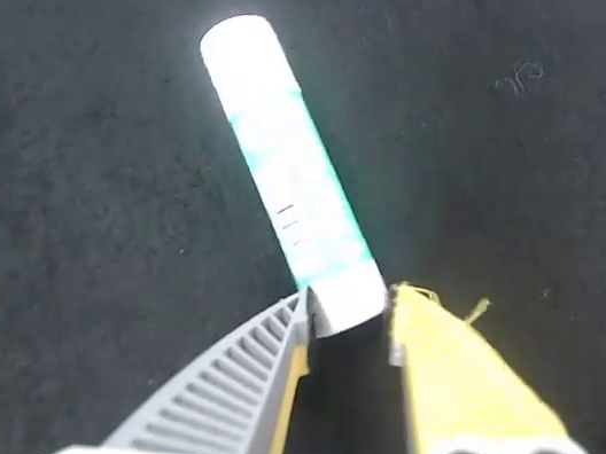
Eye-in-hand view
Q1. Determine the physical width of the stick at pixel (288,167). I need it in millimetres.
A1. 24 millimetres.

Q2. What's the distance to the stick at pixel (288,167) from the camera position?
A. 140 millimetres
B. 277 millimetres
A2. A

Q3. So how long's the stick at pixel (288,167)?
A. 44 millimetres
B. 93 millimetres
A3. B

